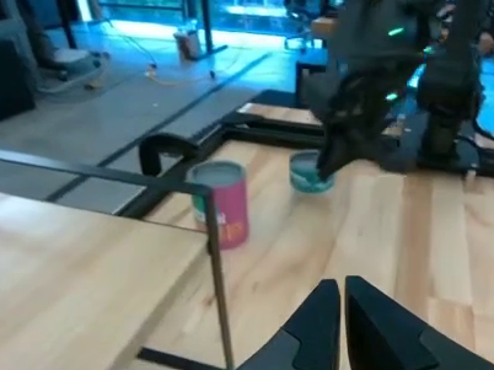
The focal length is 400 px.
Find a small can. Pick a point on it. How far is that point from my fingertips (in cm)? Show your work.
Where the fingertips would meet: at (339, 295), depth ≈ 11.0 cm
Small can: at (307, 183), depth ≈ 55.8 cm
Forward = object depth - fingertip depth = 55.8 - 11.0 = 44.8 cm
Right of the fingertips ≈ -0.3 cm
Down from the fingertips ≈ -7.8 cm
Total distance = sqrt(forward^2 + right^2 + down^2) = sqrt(44.8^2 + (-0.3)^2 + (-7.8)^2) = 45.5 cm
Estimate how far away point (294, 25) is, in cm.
441.3
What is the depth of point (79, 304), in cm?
19.5
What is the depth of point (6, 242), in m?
0.232
